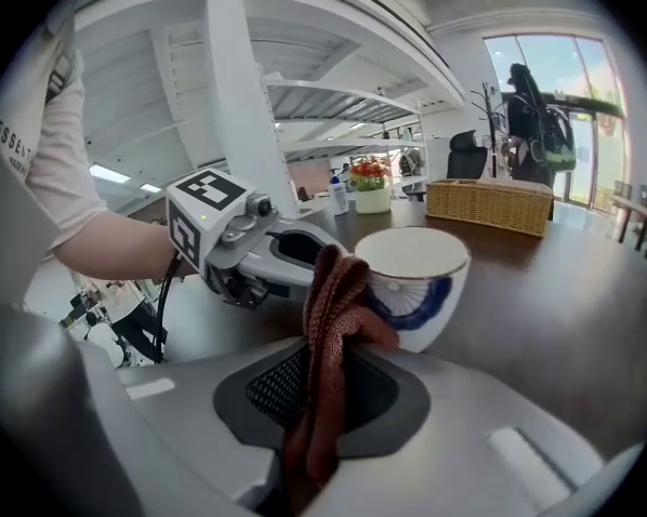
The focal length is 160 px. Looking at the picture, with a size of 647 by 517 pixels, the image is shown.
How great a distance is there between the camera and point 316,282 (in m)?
0.100

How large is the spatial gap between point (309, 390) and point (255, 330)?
13.6 cm

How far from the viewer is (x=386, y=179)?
0.478 meters

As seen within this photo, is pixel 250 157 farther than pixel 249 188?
Yes

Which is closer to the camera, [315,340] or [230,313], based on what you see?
[315,340]

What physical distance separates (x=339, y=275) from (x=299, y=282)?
45 mm

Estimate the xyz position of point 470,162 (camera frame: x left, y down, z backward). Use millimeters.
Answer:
(-1144, -756, -893)

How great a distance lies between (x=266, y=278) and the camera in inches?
5.24

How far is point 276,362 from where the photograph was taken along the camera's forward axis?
6.8cm

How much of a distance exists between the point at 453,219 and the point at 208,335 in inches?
22.41

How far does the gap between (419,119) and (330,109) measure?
4.270 ft

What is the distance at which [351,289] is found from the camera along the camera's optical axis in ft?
0.322

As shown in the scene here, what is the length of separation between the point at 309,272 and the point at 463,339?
0.524 feet

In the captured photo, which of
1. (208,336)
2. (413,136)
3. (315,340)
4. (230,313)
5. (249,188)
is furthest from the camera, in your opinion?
(413,136)

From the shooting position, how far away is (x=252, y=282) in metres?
0.162

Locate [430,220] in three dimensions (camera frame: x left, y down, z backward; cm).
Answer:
(-28.1, -10.2, -37.7)

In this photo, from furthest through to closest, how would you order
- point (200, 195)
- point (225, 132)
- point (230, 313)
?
point (225, 132) > point (230, 313) > point (200, 195)

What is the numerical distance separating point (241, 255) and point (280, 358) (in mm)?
95

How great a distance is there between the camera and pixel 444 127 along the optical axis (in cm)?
313.3

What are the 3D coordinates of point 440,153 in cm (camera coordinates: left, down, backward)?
(-322.5, -293.5, -342.0)

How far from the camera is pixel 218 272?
0.425ft

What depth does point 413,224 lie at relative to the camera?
0.378 meters

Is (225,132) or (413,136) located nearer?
(225,132)
